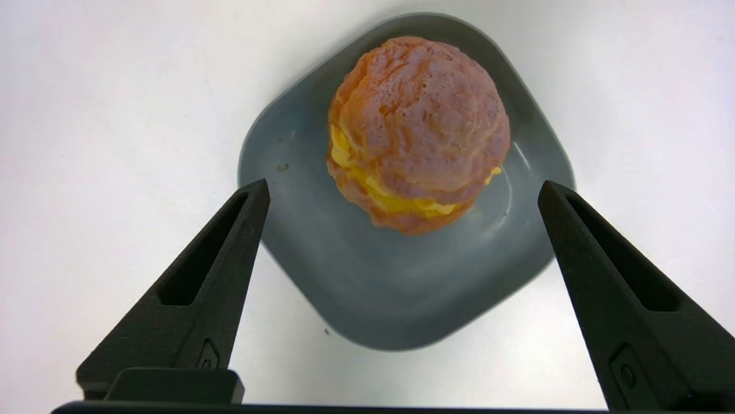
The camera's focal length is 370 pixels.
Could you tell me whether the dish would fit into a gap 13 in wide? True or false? true
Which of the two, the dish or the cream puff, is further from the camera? dish
